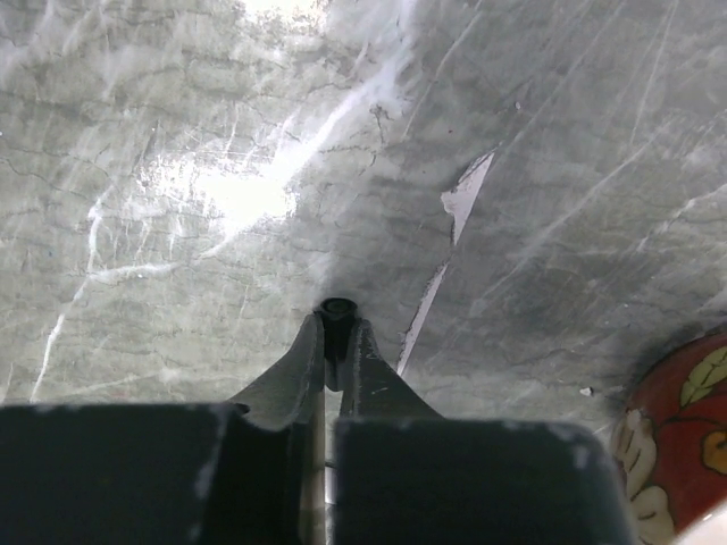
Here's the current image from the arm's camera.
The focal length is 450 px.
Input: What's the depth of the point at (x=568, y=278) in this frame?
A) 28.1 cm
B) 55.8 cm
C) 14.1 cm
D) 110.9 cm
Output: C) 14.1 cm
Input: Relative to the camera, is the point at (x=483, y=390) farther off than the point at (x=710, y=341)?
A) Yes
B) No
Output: A) Yes
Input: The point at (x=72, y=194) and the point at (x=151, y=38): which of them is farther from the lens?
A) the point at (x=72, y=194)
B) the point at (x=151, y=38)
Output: A) the point at (x=72, y=194)
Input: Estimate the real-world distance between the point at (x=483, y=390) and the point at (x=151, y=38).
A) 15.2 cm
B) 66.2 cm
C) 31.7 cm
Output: A) 15.2 cm
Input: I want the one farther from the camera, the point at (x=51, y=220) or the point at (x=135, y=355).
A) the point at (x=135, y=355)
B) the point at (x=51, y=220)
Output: A) the point at (x=135, y=355)
